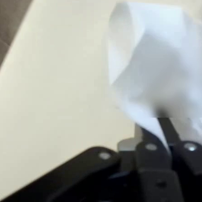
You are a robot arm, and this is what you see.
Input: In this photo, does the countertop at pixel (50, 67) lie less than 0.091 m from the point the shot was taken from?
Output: no
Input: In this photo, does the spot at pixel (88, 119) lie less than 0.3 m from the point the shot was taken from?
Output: yes
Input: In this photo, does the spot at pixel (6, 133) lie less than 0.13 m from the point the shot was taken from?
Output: no
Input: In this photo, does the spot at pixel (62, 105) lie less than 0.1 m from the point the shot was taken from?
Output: no
